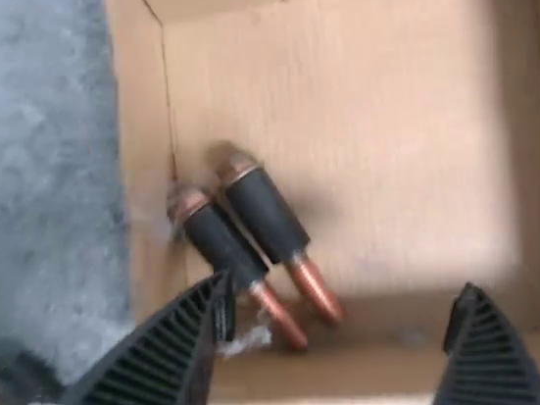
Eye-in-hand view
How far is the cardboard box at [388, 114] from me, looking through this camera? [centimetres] 17.3 cm.
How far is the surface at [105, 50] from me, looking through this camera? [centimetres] 18.5 cm.
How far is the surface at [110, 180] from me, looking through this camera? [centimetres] 18.3 cm.
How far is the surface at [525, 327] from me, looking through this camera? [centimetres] 16.6 cm.
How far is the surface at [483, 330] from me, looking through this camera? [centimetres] 10.1 cm.
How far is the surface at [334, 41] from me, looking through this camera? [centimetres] 17.5 cm.
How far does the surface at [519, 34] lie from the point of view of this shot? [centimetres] 16.9 cm.
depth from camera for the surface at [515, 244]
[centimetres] 16.7 cm.
